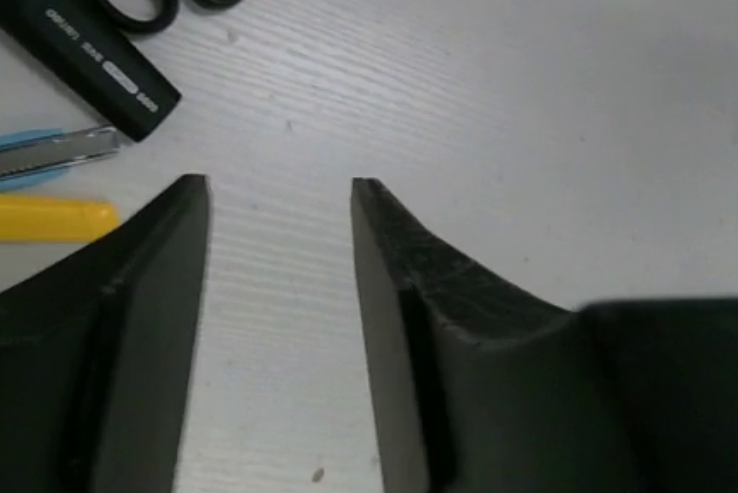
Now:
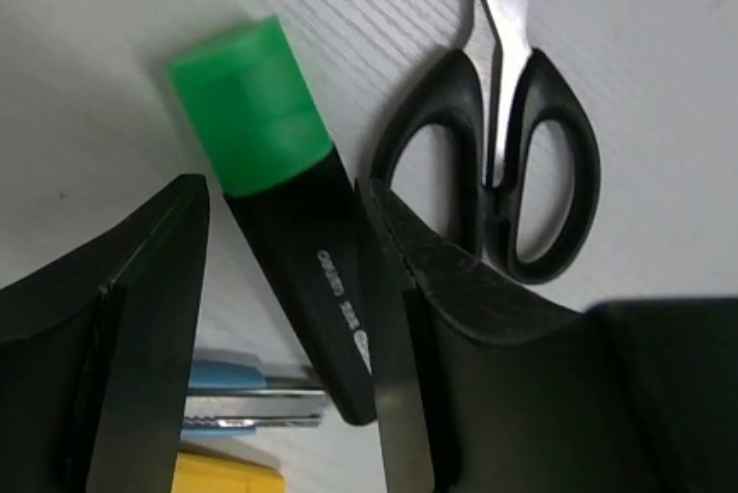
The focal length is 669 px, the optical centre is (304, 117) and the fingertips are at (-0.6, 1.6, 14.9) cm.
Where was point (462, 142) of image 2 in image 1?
out of view
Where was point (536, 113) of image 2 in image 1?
out of view
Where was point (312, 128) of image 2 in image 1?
out of view
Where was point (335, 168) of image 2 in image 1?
out of view
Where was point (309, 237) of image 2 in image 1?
[36, 4]
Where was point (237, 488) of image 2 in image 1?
[73, 212]
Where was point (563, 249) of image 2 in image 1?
out of view
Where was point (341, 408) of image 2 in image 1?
[126, 129]
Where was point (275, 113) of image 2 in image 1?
out of view
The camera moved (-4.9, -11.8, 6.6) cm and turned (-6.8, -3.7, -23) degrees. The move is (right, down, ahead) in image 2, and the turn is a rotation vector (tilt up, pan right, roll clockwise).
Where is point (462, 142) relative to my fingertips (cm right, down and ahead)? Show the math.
Same point in image 1: out of view, so can't triangulate
Estimated depth ≈ 16.3 cm
Right of the camera = (x - centre x) × depth / focal length = (462 - 304) × 16.3 / 669 = 3.8 cm
Down from the camera = (y - centre y) × depth / focal length = (142 - 117) × 16.3 / 669 = 0.6 cm
Offset = (right, down, depth) - fingertips = (3.8, 0.6, 16.3) - (-0.6, 1.6, 14.9) = (4.4, -1.0, 1.4) cm
Would closing now pinch that exact spot? no
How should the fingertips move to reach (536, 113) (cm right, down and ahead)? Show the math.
Same point in image 1: out of view, so can't triangulate
Estimated depth ≈ 16.6 cm
Right of the camera = (x - centre x) × depth / focal length = (536 - 304) × 16.6 / 669 = 5.8 cm
Down from the camera = (y - centre y) × depth / focal length = (113 - 117) × 16.6 / 669 = -0.1 cm
Offset = (right, down, depth) - fingertips = (5.8, -0.1, 16.6) - (-0.6, 1.6, 14.9) = (6.4, -1.7, 1.7) cm
Would closing now pinch that exact spot? no
